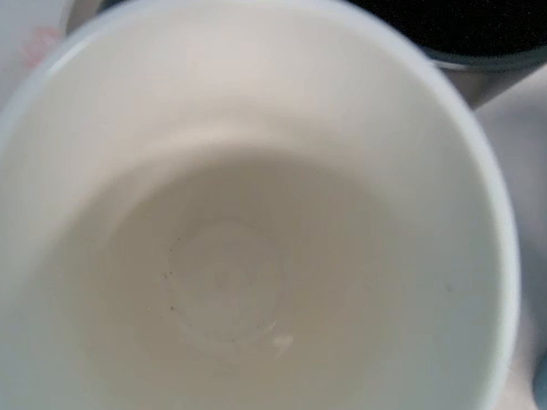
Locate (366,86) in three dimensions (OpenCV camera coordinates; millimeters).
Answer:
(15, -18, 67)

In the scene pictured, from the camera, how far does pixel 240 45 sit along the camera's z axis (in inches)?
2.60

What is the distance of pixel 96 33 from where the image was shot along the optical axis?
58 mm

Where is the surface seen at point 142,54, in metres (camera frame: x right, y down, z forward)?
(-0.022, -0.023, 0.063)

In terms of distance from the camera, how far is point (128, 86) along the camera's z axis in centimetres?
6.5

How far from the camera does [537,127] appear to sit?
0.659ft

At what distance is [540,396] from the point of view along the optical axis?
17.4 cm

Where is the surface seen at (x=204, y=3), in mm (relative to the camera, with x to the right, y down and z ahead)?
(-11, -28, 60)

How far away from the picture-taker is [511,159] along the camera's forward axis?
0.195 m

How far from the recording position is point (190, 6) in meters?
0.060

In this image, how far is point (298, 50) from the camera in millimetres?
66

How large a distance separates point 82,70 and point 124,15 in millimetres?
10

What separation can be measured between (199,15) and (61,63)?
0.073 feet

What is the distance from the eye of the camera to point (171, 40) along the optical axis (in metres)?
0.063

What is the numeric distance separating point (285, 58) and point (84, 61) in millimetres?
33
